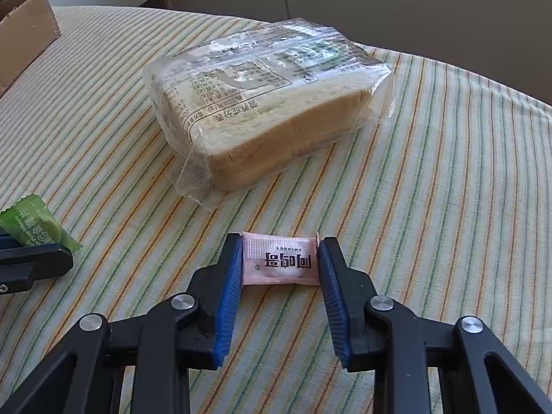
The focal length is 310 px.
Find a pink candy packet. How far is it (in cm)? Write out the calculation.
Position in the image: (280, 262)
Edges: (280, 284), (281, 236)
Size in pixels = √((281 − 280)² + (284 − 236)²) = 48 px
Actual size ≈ 2.0 cm
Distance = focal length × actual size / size in pixels = 310 × 2.0 / 48 = 12.9 cm
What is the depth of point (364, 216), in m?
0.136
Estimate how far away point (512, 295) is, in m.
0.106
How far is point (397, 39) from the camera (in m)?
0.516
